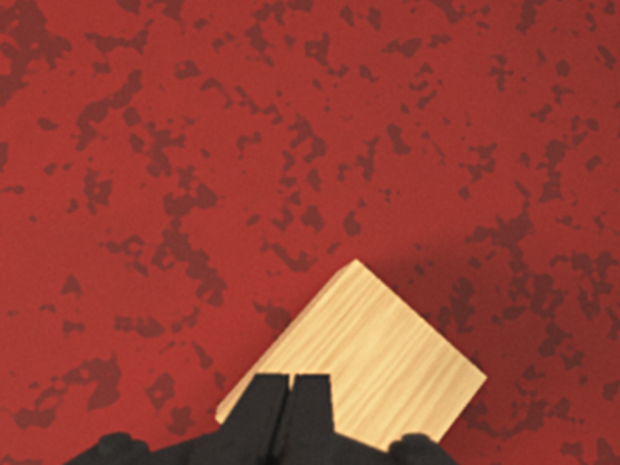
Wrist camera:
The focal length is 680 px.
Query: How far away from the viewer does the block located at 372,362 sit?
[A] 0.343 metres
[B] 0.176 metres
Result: B
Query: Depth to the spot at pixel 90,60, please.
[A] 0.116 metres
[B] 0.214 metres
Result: B
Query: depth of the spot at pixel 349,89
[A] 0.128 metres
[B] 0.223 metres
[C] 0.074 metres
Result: B
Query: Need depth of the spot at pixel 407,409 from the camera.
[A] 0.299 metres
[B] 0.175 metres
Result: B
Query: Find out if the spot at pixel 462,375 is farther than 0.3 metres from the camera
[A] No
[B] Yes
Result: A
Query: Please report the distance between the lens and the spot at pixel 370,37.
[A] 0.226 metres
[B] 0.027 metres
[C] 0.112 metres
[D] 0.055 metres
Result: A
